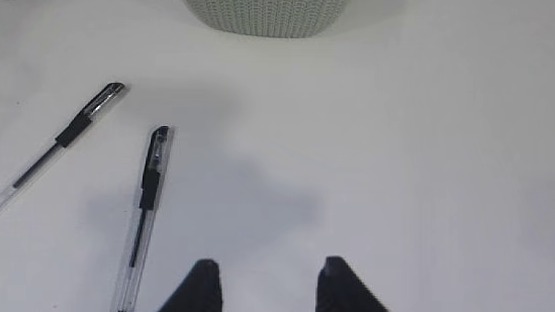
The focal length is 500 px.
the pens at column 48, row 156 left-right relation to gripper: left
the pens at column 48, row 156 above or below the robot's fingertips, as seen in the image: above
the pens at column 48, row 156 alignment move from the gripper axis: 163 millimeters to the left, 77 millimeters down
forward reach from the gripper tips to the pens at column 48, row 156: 259 millimeters
